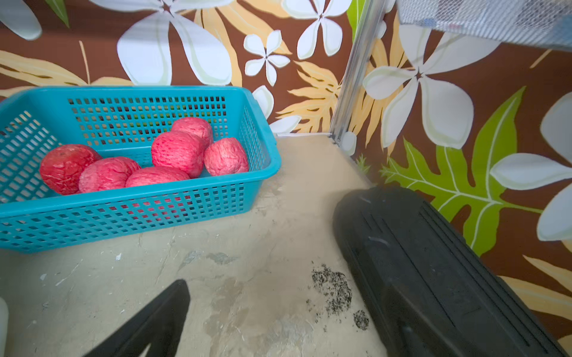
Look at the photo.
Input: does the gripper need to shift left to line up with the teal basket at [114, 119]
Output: Yes
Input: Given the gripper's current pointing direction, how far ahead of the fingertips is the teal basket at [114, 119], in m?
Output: 0.304 metres.
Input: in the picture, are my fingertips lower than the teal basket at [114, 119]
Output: Yes.
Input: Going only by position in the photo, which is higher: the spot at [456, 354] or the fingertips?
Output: The fingertips.
